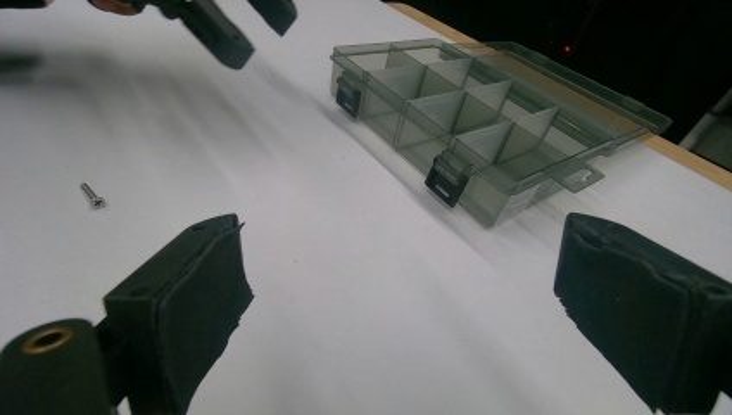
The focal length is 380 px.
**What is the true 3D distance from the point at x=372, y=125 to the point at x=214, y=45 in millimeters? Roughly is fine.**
It's about 129mm.

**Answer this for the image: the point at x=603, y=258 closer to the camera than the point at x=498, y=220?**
yes

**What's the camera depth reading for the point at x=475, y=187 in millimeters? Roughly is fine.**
Roughly 238mm from the viewpoint.

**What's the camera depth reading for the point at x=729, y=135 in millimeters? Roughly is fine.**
1286mm, roughly.

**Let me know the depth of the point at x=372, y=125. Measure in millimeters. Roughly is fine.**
About 302mm from the camera.

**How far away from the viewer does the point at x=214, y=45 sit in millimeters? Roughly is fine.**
217mm from the camera.

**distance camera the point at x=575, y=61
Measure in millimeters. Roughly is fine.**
About 1841mm.

